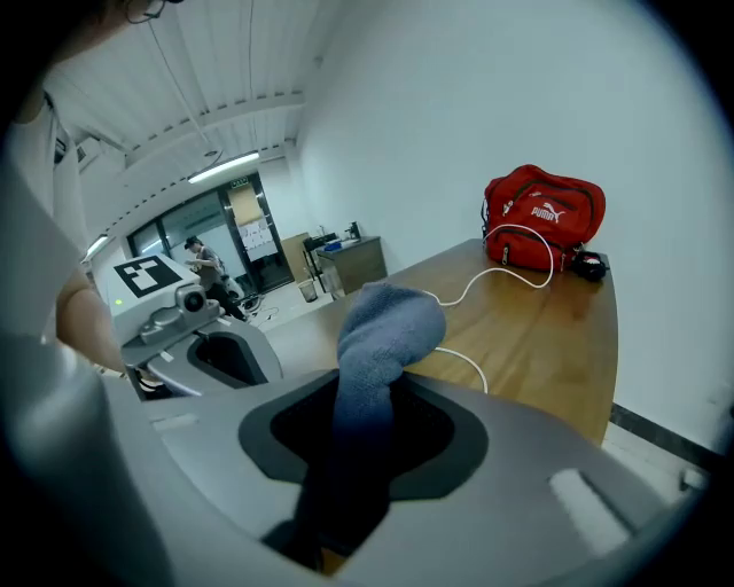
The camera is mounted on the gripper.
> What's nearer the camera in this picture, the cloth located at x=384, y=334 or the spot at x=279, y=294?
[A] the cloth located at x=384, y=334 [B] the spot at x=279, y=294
A
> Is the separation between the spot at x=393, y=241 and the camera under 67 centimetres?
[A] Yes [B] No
B
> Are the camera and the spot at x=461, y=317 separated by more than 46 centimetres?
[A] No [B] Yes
A
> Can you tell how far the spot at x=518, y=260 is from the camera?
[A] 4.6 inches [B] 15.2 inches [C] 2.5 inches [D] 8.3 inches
B
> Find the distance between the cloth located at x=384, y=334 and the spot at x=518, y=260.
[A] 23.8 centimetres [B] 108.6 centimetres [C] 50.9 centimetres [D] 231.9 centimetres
C
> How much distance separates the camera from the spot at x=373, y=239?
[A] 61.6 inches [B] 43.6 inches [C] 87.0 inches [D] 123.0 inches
A
